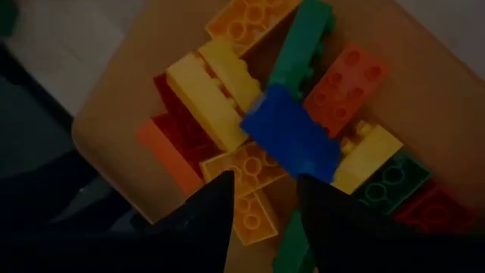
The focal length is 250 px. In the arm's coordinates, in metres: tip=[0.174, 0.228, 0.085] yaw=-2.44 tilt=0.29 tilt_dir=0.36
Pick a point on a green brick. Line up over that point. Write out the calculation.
Green brick: at (314, 23)
Where the gripper would land: (282, 149)
Error right in the image: about 0.013 m
Error up in the image: about 0.074 m
Image right, in the arm's axes = (cos(yaw), sin(yaw)) = (cos(-2.44), sin(-2.44)) = (-0.764, -0.645)
Image up, in the arm's axes = (-sin(yaw), cos(yaw)) = (0.645, -0.764)
Move = error right * image right + error up * image up = 0.013 * (-0.764, -0.645) + 0.074 * (0.645, -0.764) = (0.038, -0.065) m
Target = tip + move = (0.174, 0.228) + (0.038, -0.065) = (0.212, 0.163) m
Length of the move = sqrt(0.038^2 + (-0.065)^2) = 0.075 m
Already lined up (within 0.02 m)? 0.075 >= 0.02, so no
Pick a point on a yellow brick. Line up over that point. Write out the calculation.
Yellow brick: at (195, 89)
Where the gripper would land: (282, 149)
Error right in the image: about -0.056 m
Error up in the image: about 0.034 m
Image right, in the arm's axes = (cos(yaw), sin(yaw)) = (cos(-2.44), sin(-2.44)) = (-0.764, -0.645)
Image up, in the arm's axes = (-sin(yaw), cos(yaw)) = (0.645, -0.764)
Move = error right * image right + error up * image up = -0.056 * (-0.764, -0.645) + 0.034 * (0.645, -0.764) = (0.065, 0.010) m
Target = tip + move = (0.174, 0.228) + (0.065, 0.010) = (0.239, 0.238) m
Length of the move = sqrt(0.065^2 + 0.010^2) = 0.066 m
Already lined up (within 0.02 m)? 0.066 >= 0.02, so no
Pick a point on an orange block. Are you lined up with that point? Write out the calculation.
Orange block: at (345, 87)
Where the gripper would land: (282, 149)
Error right in the image: about 0.036 m
Error up in the image: about 0.036 m
Image right, in the arm's axes = (cos(yaw), sin(yaw)) = (cos(-2.44), sin(-2.44)) = (-0.764, -0.645)
Image up, in the arm's axes = (-sin(yaw), cos(yaw)) = (0.645, -0.764)
Move = error right * image right + error up * image up = 0.036 * (-0.764, -0.645) + 0.036 * (0.645, -0.764) = (-0.004, -0.051) m
Target = tip + move = (0.174, 0.228) + (-0.004, -0.051) = (0.170, 0.177) m
Length of the move = sqrt((-0.004)^2 + (-0.051)^2) = 0.051 m
Lined up (within 0.02 m)? 0.051 >= 0.02, so no
